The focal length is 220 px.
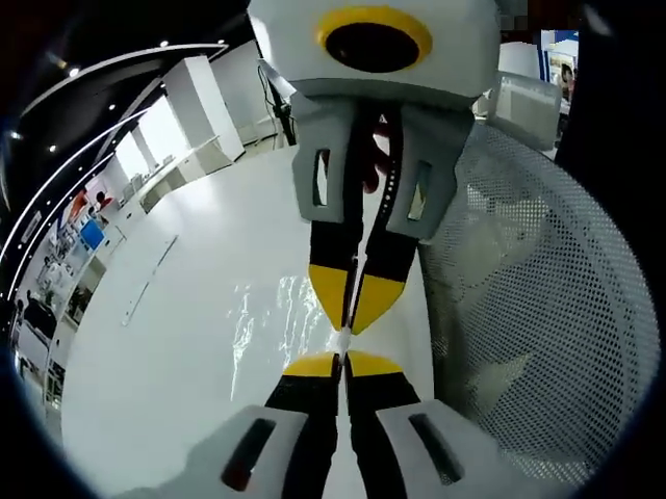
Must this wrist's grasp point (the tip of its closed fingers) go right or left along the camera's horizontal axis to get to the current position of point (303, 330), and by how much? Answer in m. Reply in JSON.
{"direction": "left", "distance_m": 0.038}

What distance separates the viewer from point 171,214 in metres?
0.652

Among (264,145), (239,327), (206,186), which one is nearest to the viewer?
(239,327)

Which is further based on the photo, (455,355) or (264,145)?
(264,145)

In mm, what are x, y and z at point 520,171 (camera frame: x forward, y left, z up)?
(130, -152, 69)

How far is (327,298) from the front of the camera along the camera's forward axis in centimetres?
12.4

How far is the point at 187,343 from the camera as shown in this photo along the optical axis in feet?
0.804

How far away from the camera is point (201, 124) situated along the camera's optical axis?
3140mm

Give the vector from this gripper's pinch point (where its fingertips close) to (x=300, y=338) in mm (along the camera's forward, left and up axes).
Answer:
(101, 41, -42)

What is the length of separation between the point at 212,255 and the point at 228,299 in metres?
0.139

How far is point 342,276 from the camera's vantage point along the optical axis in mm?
118

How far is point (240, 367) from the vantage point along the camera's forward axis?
0.690 ft

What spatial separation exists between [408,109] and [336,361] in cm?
11.9

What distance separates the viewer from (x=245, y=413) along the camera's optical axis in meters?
0.051

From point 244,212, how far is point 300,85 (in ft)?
1.448

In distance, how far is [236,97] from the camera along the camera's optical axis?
3465 mm

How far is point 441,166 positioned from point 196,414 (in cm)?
32.8

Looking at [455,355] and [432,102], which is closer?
[432,102]

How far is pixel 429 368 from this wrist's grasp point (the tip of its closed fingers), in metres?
0.110

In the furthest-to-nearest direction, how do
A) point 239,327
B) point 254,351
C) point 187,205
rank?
point 187,205 → point 239,327 → point 254,351

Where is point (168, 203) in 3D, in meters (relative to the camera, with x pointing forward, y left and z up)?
(0.797, 0.817, 0.236)

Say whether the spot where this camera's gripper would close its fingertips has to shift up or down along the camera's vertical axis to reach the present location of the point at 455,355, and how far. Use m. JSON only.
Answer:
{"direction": "down", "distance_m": 0.044}

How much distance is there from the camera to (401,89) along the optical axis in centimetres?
6.2

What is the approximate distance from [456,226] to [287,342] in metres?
0.225

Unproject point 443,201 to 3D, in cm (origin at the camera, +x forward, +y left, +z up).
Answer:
(9.0, -4.6, 2.3)

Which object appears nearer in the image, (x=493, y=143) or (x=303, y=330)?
(x=493, y=143)

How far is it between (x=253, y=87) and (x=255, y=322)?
4.960m
